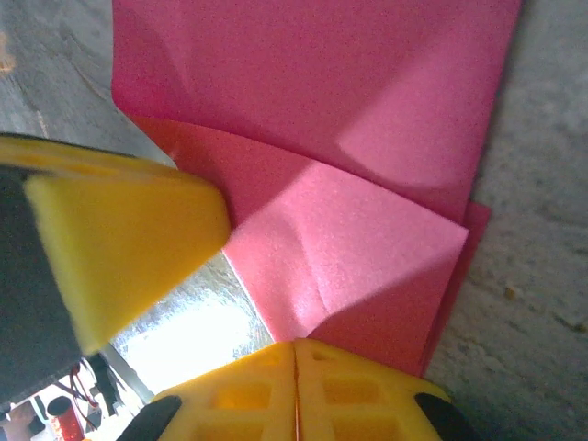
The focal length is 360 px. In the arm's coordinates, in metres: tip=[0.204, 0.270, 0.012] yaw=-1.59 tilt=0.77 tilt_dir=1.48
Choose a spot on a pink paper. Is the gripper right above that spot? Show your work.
Pink paper: at (315, 279)
Spot straight below the gripper: (301, 355)
Offset right in the image ≈ 0.006 m
Offset up in the image ≈ 0.027 m
Image right, in the arm's axes = (cos(yaw), sin(yaw)) = (cos(-1.59), sin(-1.59)) = (-0.019, -1.000)
Image up, in the arm's axes = (-sin(yaw), cos(yaw)) = (1.000, -0.019)
Move = offset right × image right + offset up × image up = 0.006 × (-0.019, -1.000) + 0.027 × (1.000, -0.019) = (0.027, -0.007) m
New position = tip + move = (0.204, 0.270) + (0.027, -0.007) = (0.231, 0.263) m
Length of the move = √(0.027² + (-0.007)²) = 0.028 m
Lined up (within 0.02 m)? 0.028 ≥ 0.02, so no
